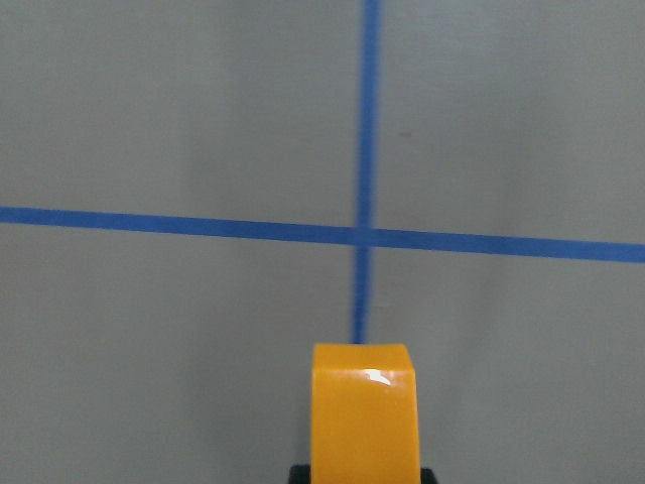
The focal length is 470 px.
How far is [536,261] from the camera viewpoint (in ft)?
0.830

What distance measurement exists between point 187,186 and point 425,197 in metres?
0.138

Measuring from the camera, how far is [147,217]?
278mm

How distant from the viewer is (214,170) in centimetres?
27.2

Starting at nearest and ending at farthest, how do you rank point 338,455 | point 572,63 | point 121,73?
point 338,455 → point 572,63 → point 121,73

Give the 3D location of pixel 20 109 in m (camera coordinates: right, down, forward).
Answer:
(-0.186, -0.081, 0.285)

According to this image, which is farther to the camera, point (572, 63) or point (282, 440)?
point (282, 440)

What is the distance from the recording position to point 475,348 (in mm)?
260

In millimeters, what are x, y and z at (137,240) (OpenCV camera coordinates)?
(-112, 0, 280)

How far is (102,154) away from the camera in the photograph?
280mm

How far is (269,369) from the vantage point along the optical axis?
27.5 centimetres

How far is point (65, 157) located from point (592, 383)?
332 millimetres

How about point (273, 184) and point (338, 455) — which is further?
point (273, 184)

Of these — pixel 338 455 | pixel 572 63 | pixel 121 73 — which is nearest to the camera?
pixel 338 455

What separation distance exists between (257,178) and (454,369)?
15.5 cm

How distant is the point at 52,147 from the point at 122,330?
0.119 m

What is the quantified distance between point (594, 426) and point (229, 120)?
26.6 centimetres

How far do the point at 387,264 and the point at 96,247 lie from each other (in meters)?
0.176

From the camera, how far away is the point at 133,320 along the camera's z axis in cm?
28.4

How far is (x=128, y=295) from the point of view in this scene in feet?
0.929

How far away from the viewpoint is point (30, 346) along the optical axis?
0.295 metres

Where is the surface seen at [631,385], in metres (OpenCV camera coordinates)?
(0.167, 0.079, 0.252)

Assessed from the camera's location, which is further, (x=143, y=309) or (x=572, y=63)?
(x=143, y=309)
